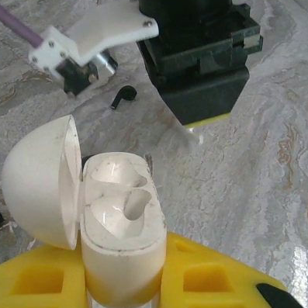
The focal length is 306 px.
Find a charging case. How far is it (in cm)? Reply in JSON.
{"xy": [122, 247], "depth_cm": 6.3}
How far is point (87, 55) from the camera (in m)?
0.185
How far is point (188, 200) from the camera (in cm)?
24.4
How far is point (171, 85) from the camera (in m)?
0.198
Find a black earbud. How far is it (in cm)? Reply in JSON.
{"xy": [124, 94], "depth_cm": 31.4}
